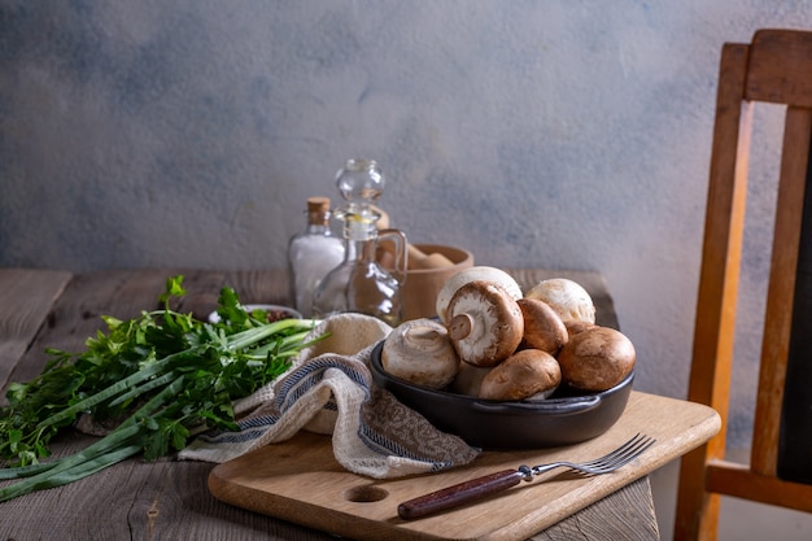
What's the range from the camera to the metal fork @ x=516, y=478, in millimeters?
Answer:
About 1140 mm.
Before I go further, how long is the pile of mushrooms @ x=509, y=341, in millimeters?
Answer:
About 186 mm.
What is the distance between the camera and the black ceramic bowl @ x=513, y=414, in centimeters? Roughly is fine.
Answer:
About 119 cm.
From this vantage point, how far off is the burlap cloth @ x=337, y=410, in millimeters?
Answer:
About 1257 mm.
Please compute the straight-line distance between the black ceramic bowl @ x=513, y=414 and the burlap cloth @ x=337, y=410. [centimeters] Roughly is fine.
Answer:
About 15 cm.
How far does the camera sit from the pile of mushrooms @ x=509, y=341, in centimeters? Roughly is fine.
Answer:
About 120 cm.
